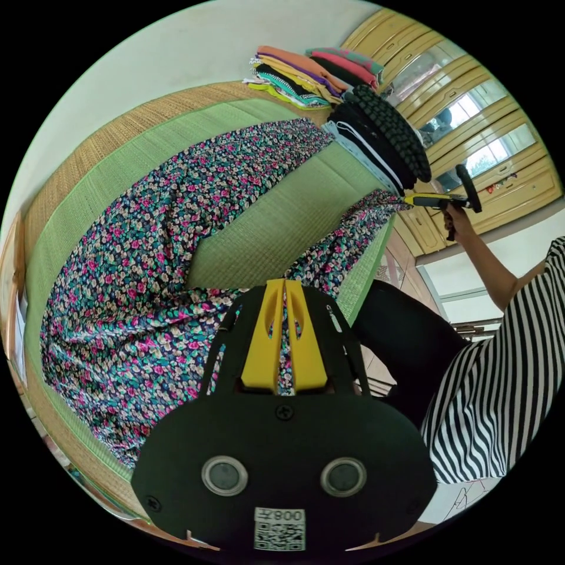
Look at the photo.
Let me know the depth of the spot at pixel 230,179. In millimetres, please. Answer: Maybe 283mm.
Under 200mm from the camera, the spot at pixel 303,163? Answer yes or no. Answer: No.
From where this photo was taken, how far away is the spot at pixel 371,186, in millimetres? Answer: 446mm, roughly.
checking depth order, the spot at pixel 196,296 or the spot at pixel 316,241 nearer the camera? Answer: the spot at pixel 196,296
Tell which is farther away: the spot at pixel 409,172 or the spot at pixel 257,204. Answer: That's the spot at pixel 409,172.
